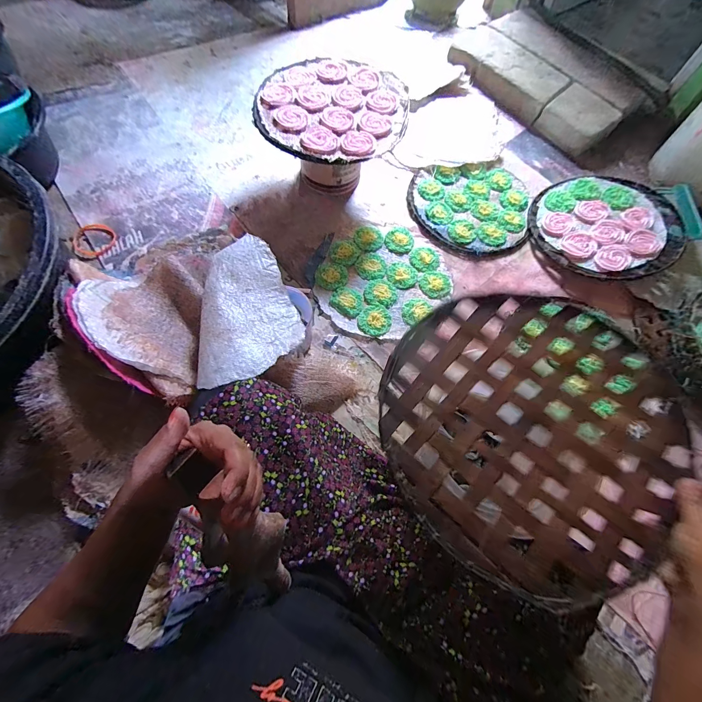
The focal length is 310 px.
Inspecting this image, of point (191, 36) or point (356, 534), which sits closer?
point (356, 534)

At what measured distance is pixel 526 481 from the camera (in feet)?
1.259

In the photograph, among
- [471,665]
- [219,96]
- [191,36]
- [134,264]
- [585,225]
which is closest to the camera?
[471,665]

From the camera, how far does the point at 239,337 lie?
0.559m

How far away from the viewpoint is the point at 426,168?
0.960 metres

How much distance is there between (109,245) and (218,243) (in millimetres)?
313

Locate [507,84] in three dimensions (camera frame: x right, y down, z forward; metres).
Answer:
(0.562, -0.957, 1.123)

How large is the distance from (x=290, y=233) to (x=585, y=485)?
806 mm

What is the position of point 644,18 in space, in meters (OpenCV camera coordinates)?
(1.455, -1.650, 1.553)

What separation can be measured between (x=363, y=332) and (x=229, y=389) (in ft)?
1.131

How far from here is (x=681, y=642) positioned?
29.1 cm

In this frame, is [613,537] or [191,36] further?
[191,36]

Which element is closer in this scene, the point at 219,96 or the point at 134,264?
the point at 134,264

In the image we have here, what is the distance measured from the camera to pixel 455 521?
37.7 centimetres

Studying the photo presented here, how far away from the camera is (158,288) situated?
2.336 feet

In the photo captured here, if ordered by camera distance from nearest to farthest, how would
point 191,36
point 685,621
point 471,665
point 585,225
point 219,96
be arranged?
point 685,621, point 471,665, point 585,225, point 219,96, point 191,36

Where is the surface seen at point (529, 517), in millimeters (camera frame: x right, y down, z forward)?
(212, 198, 373)

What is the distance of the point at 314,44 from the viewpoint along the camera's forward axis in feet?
3.999

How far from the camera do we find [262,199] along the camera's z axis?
0.893 meters

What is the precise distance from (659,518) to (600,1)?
7.531 feet

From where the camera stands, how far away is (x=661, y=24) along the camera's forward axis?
153.5cm

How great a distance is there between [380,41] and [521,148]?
0.735 metres

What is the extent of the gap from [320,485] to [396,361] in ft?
0.753
